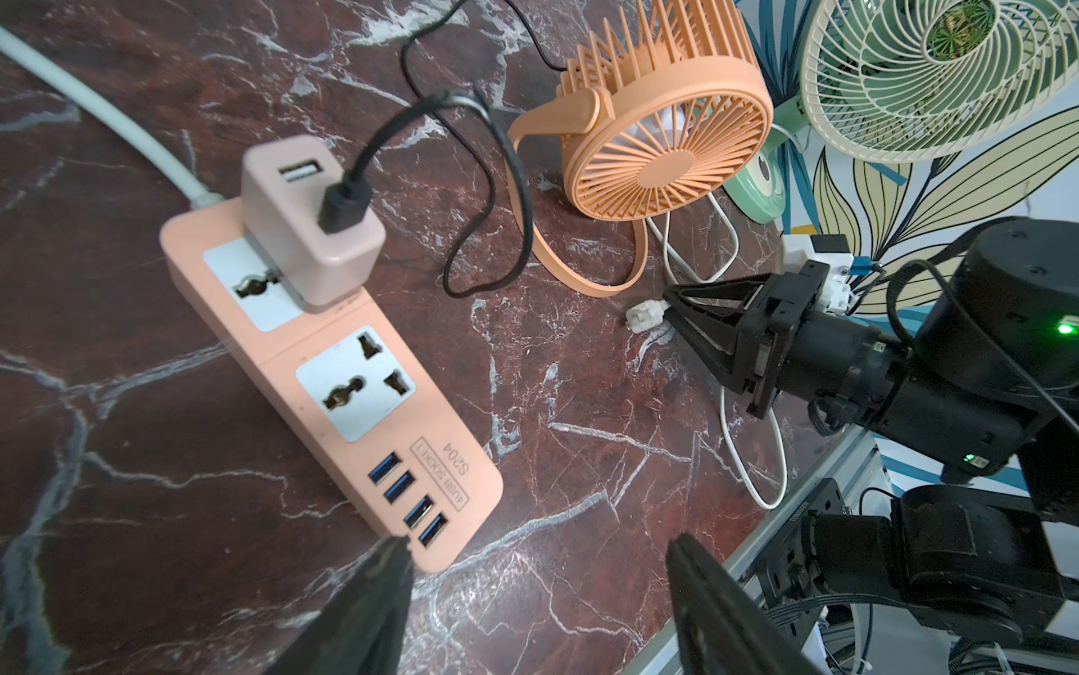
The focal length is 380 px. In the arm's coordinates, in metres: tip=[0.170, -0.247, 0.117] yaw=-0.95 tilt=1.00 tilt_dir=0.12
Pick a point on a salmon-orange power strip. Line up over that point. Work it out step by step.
Salmon-orange power strip: at (327, 363)
Going straight down, the gripper lands at: (422, 527)
Offset right in the image ≈ -0.044 m
Offset up in the image ≈ 0.056 m
Image right, in the arm's axes = (cos(yaw), sin(yaw)) = (cos(-0.95), sin(-0.95)) = (0.582, -0.813)
Image up, in the arm's axes = (-sin(yaw), cos(yaw)) = (0.813, 0.582)
Move = offset right × image right + offset up × image up = -0.044 × (0.582, -0.813) + 0.056 × (0.813, 0.582) = (0.020, 0.068) m
New position = tip + move = (0.170, -0.247) + (0.020, 0.068) = (0.190, -0.179) m
Distance to move = √(0.020² + 0.068²) = 0.071 m
Lined up before the move (within 0.02 m)? 0.071 ≥ 0.02, so no
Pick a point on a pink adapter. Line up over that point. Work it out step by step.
Pink adapter: at (310, 215)
Going straight down, the gripper lands at: (422, 527)
Offset right in the image ≈ -0.062 m
Offset up in the image ≈ 0.086 m
Image right, in the arm's axes = (cos(yaw), sin(yaw)) = (cos(-0.95), sin(-0.95)) = (0.582, -0.813)
Image up, in the arm's axes = (-sin(yaw), cos(yaw)) = (0.813, 0.582)
Move = offset right × image right + offset up × image up = -0.062 × (0.582, -0.813) + 0.086 × (0.813, 0.582) = (0.034, 0.100) m
New position = tip + move = (0.170, -0.247) + (0.034, 0.100) = (0.204, -0.147) m
Distance to move = √(0.034² + 0.100²) = 0.106 m
Lined up before the move (within 0.02 m)? 0.106 ≥ 0.02, so no
